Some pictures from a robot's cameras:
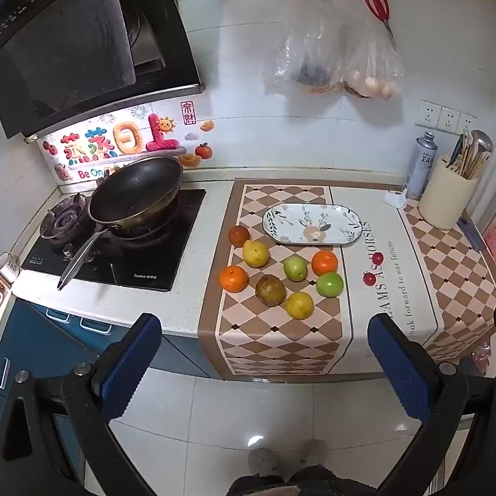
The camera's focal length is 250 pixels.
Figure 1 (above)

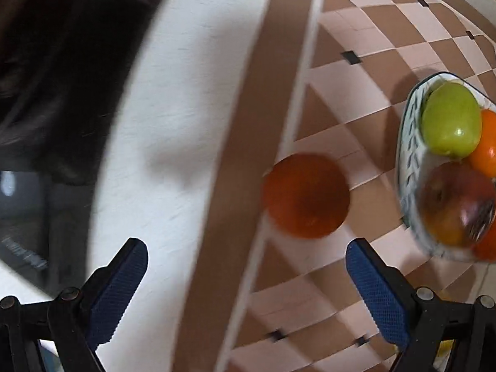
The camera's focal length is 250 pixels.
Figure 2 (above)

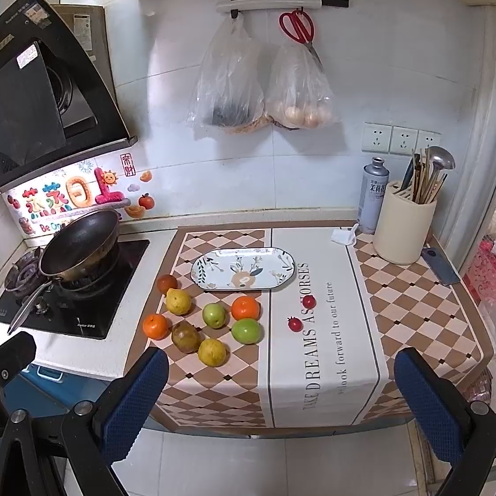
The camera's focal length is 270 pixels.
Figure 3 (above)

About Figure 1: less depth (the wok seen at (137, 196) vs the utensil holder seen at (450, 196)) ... the utensil holder
